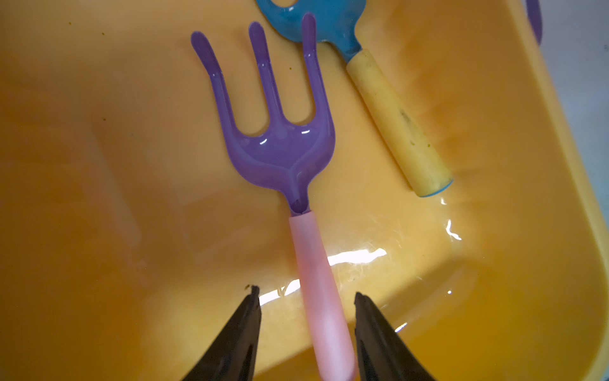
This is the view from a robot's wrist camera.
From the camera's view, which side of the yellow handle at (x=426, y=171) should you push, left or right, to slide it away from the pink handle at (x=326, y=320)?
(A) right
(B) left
B
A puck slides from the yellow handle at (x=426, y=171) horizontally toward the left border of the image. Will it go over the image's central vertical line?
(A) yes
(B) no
A
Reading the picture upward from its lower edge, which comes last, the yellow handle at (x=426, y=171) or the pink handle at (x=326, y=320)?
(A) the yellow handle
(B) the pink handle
A
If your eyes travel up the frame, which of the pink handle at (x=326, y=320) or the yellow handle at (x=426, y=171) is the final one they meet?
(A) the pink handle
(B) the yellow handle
B
